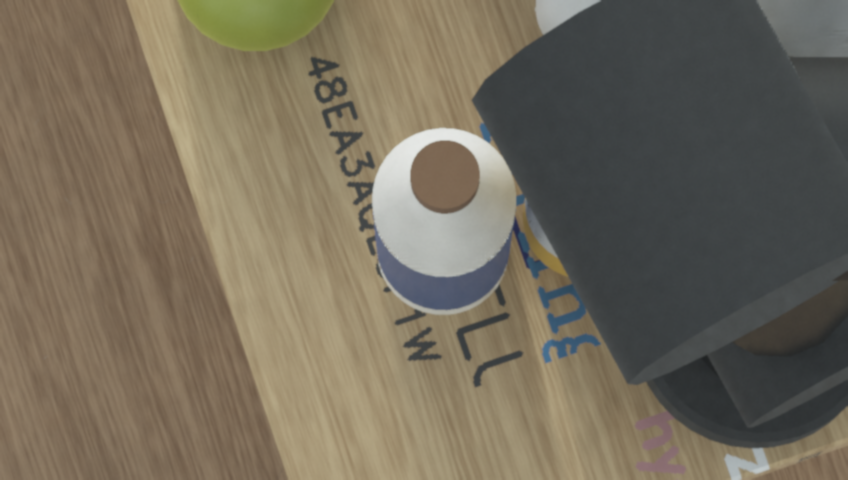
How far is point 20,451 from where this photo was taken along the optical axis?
7.471 feet

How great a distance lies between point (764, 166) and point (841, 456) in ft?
4.488

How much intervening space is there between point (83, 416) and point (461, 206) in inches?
35.71

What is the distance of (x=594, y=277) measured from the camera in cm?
94.9

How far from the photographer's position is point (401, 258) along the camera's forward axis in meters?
1.477

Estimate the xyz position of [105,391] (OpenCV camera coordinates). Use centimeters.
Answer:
(-22.0, 10.4, 228.4)

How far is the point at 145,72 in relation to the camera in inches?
91.44

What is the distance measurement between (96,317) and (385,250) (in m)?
0.820

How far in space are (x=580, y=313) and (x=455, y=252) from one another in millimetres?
158

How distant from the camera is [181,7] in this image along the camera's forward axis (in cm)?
159.3

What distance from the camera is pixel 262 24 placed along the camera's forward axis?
5.133 ft

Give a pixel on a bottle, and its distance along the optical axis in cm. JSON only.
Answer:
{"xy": [443, 220], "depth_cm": 144.0}

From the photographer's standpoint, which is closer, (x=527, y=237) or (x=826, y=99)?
(x=826, y=99)

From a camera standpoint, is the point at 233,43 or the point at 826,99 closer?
the point at 826,99

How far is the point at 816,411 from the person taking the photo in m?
1.558

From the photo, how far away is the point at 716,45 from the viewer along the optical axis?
0.941 meters

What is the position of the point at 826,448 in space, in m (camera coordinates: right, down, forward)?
(0.193, 0.100, 1.592)
